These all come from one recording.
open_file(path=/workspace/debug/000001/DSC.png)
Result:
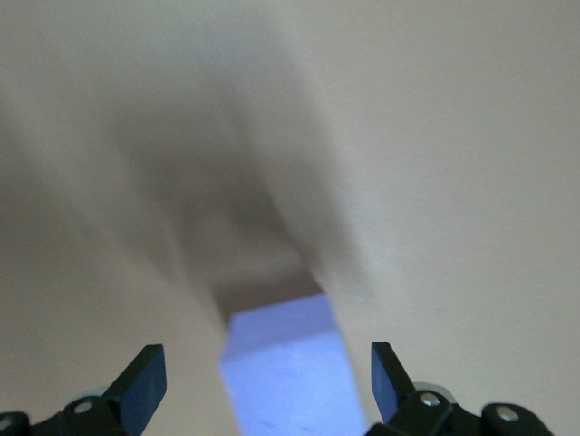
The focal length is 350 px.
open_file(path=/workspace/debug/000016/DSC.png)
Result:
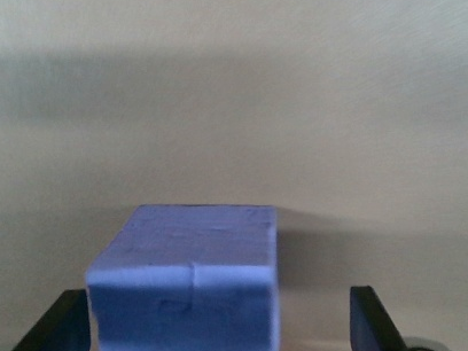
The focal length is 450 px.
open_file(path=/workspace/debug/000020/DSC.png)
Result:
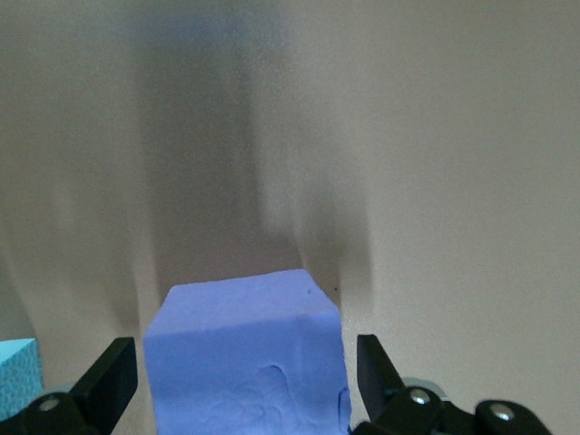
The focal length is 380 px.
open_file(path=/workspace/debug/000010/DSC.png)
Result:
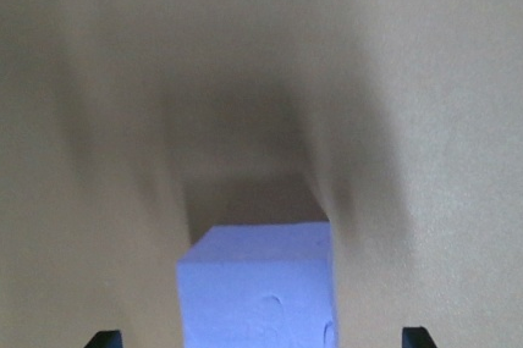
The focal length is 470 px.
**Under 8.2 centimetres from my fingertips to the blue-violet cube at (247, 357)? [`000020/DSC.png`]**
yes

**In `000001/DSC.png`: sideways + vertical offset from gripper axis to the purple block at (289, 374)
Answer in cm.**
right: 1.0 centimetres, down: 1.1 centimetres

